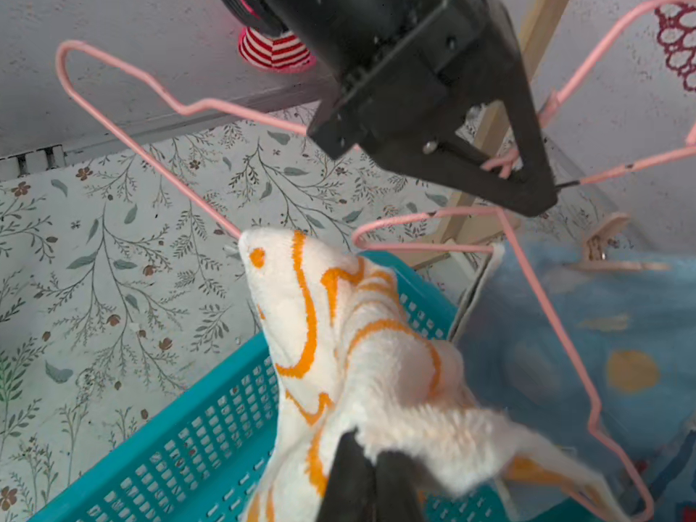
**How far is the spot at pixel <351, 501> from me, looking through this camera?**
0.080 meters.

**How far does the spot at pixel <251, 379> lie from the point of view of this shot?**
0.401 meters.

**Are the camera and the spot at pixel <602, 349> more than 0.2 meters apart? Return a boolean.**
True

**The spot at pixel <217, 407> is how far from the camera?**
0.387 meters.

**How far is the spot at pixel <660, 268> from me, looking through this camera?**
0.330 meters.

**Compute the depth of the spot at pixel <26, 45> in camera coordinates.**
0.550 meters.

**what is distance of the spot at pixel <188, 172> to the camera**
0.604 meters.

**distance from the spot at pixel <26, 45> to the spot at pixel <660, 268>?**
0.670 meters.

